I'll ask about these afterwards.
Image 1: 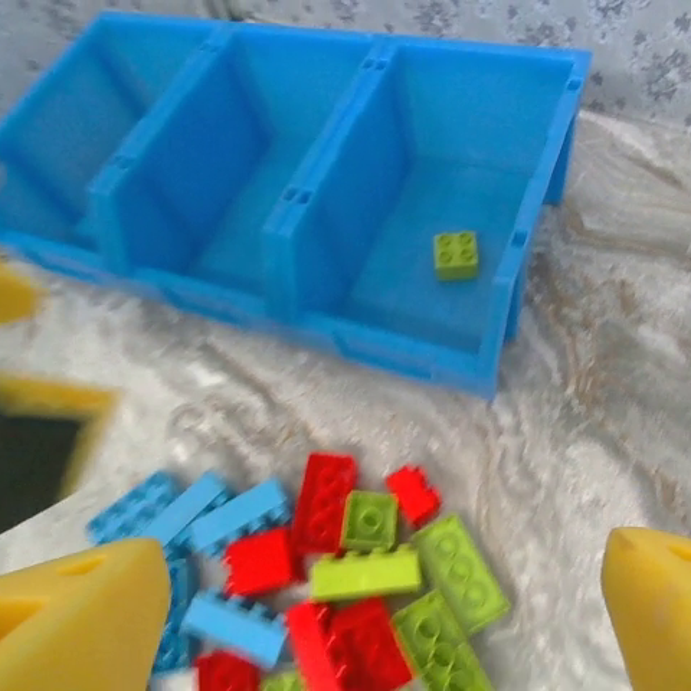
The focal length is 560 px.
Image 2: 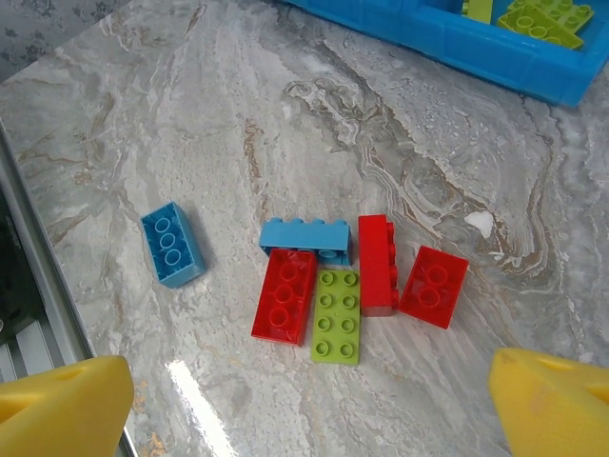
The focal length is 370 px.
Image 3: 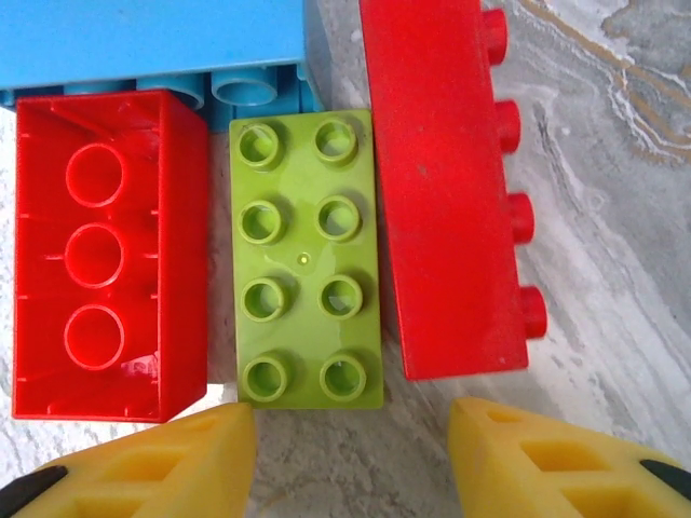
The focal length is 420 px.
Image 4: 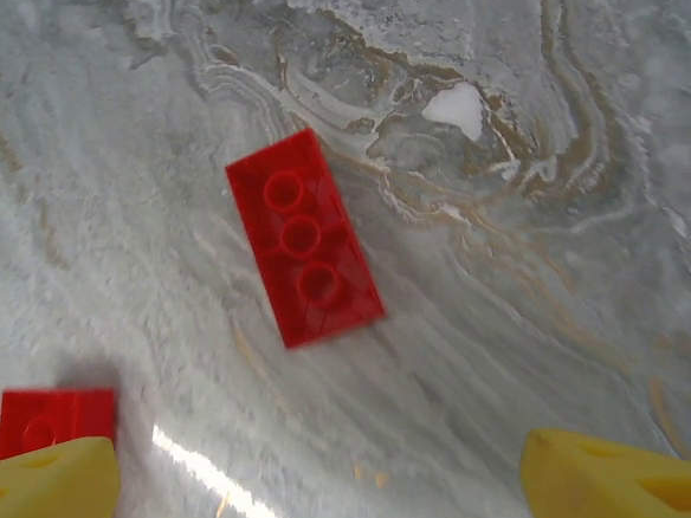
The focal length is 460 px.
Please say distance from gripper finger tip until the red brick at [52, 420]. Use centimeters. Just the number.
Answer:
10.9
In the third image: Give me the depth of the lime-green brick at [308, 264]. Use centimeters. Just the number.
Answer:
8.9
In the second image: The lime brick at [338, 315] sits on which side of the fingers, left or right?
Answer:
right
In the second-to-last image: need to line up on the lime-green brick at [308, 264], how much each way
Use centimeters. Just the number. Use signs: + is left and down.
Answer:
[+0.9, -3.3]
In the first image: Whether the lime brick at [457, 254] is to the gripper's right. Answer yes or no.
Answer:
Yes
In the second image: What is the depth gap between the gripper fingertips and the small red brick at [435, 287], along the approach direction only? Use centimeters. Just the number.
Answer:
13.3
